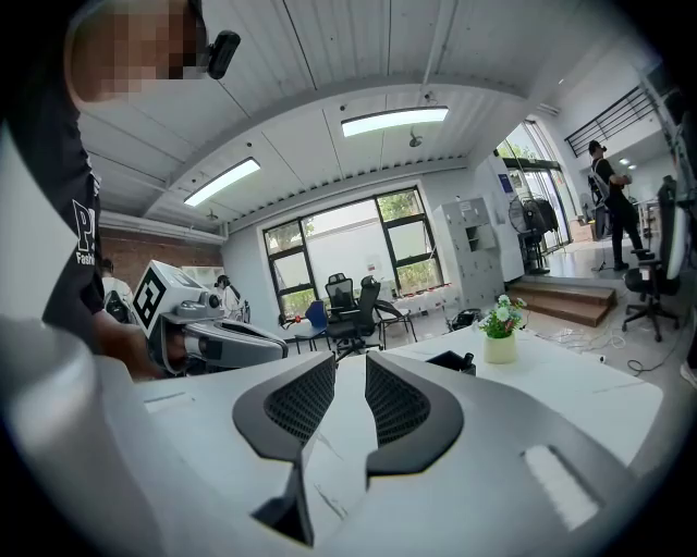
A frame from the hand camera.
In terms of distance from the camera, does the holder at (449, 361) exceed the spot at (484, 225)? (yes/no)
No

